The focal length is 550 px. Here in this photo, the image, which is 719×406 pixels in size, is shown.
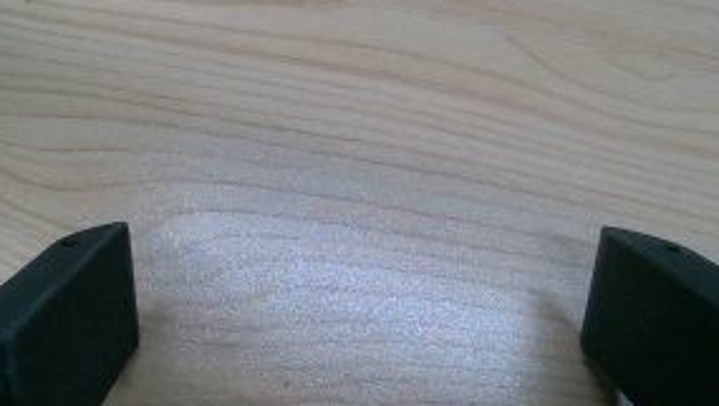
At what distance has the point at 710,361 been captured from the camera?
79mm

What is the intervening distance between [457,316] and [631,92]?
95 millimetres

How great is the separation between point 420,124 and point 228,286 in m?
0.074

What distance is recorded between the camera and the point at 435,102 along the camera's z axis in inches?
6.70

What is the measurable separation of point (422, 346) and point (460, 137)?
0.064m

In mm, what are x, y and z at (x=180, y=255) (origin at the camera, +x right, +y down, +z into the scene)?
(-46, 14, 138)

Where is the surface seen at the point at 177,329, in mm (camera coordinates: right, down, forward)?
(-42, 29, 122)

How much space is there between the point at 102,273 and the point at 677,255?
9.0 centimetres

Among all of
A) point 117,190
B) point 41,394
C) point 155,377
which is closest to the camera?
point 41,394

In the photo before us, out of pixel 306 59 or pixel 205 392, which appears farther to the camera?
pixel 306 59

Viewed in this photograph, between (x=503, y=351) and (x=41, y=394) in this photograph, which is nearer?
(x=41, y=394)

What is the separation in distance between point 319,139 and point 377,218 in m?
0.029

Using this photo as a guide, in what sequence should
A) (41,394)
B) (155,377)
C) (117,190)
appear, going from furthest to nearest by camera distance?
(117,190)
(155,377)
(41,394)

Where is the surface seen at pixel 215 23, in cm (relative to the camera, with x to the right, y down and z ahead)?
(-4.7, -5.9, 17.6)

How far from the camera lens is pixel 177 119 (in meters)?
0.156

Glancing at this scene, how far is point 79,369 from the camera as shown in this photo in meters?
0.074

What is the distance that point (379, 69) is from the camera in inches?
6.87

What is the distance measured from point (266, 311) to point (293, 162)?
1.70 inches

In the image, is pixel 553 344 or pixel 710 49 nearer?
pixel 553 344

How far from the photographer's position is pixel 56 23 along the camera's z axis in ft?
0.546

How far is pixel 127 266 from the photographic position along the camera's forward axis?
91mm

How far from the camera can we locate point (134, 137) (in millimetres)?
152

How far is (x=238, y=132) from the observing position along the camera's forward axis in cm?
15.6
